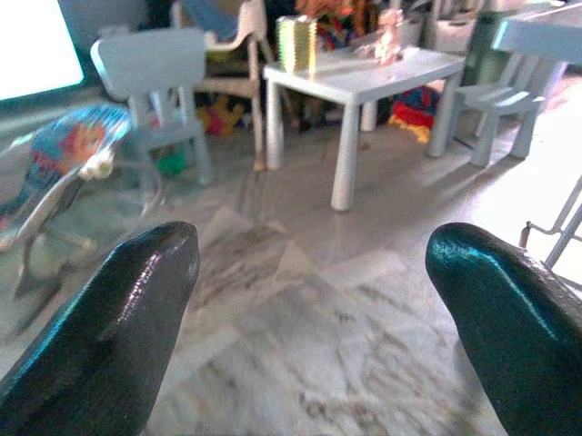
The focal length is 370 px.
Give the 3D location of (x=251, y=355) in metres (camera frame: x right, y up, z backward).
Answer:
(-0.105, -0.346, -0.935)

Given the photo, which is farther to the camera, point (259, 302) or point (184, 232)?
point (259, 302)

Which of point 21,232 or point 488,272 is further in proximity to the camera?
point 21,232

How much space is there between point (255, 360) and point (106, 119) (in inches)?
41.05

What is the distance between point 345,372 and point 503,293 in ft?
2.985

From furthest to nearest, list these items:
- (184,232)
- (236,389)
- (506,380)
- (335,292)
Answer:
(335,292) > (236,389) > (184,232) > (506,380)

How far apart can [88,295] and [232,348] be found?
95.0 centimetres

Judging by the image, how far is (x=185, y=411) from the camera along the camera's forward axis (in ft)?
2.724

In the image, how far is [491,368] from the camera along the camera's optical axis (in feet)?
0.244

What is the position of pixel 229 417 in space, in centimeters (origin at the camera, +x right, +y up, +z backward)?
(-14.0, -44.2, -81.9)

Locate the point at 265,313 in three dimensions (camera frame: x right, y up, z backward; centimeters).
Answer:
(-7.5, -26.7, -104.1)

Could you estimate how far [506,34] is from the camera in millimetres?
571

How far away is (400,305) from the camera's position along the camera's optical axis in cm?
106.5

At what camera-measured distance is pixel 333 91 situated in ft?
4.031

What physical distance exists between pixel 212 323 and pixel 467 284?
100.6cm

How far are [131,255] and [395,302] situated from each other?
1.077 metres

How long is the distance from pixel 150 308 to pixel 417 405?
0.927m

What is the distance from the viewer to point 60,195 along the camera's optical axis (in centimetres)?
110.0

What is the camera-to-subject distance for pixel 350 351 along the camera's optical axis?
37.27 inches

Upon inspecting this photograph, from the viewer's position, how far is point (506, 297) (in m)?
0.071

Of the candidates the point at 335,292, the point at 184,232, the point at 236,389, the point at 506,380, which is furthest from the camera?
the point at 335,292

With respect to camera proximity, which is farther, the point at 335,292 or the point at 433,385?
the point at 335,292

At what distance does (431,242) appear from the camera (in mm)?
103
